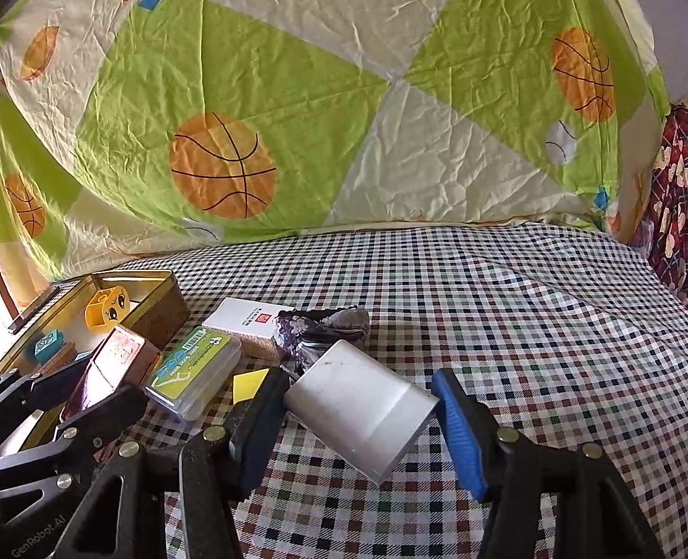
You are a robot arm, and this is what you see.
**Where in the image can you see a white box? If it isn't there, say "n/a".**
(360, 411)

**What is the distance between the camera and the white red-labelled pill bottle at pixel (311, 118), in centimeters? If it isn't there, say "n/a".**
n/a

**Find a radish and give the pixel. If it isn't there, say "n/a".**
n/a

